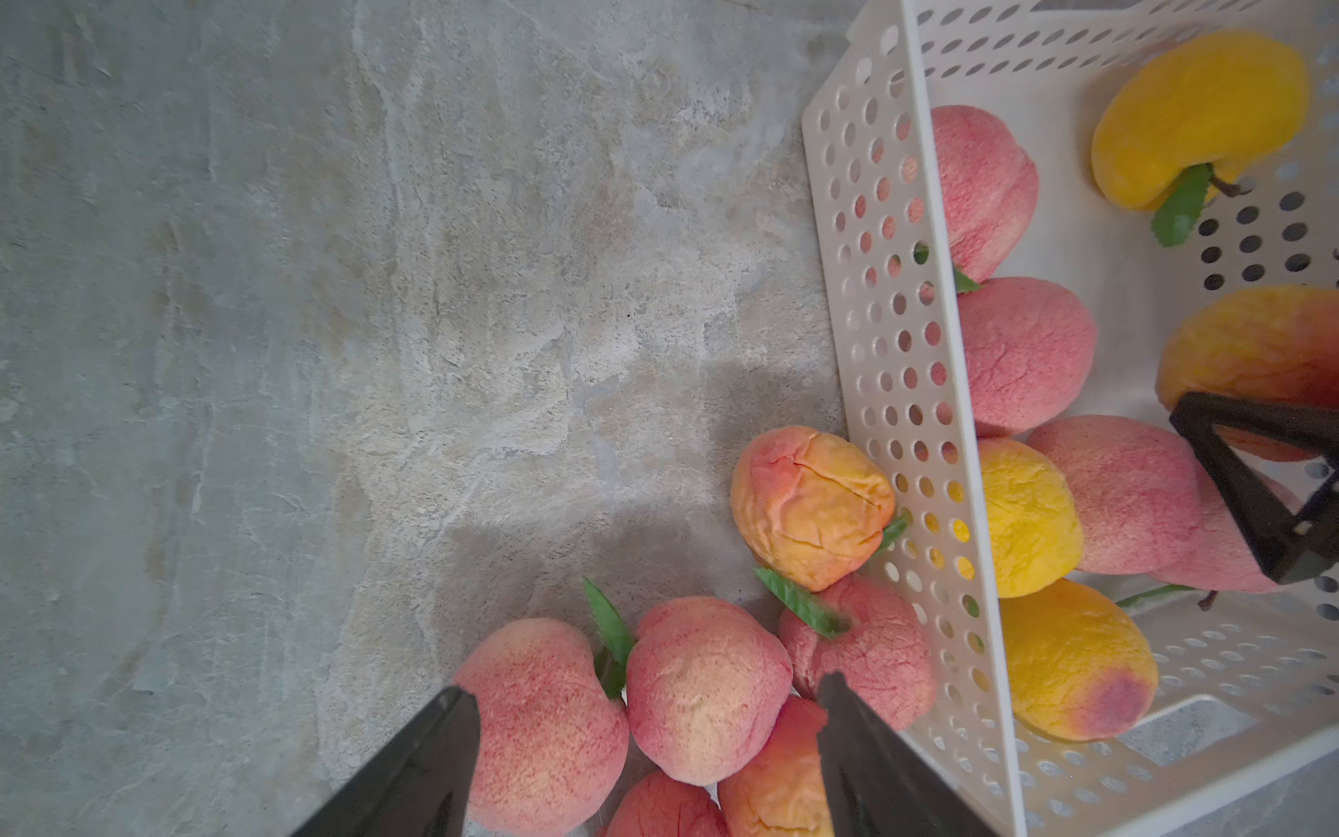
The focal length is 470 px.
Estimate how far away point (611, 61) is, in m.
0.221
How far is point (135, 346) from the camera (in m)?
0.184
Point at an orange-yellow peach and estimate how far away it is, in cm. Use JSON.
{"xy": [811, 495], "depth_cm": 19.2}
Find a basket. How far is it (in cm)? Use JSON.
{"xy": [1067, 780], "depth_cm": 20.3}
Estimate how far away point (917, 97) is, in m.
0.162
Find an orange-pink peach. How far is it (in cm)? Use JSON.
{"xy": [708, 667], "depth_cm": 17.1}
